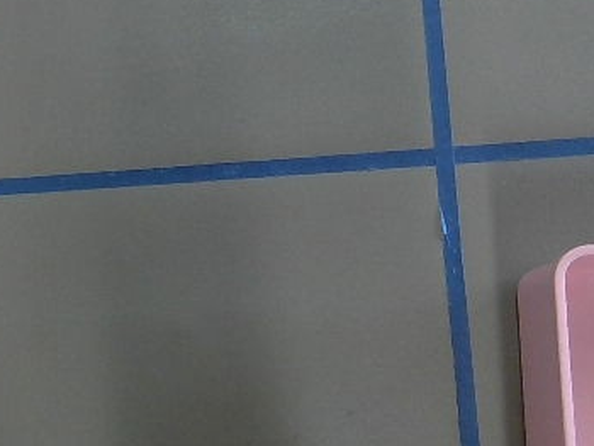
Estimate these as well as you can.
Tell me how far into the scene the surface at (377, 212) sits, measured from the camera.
0.454 m

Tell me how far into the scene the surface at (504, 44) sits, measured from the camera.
0.459 m

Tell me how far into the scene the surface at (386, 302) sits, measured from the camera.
0.451 m

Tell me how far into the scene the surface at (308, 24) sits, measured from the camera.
0.462 m

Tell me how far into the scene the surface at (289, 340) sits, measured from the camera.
0.450 m

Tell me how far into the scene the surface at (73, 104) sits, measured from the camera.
0.462 m

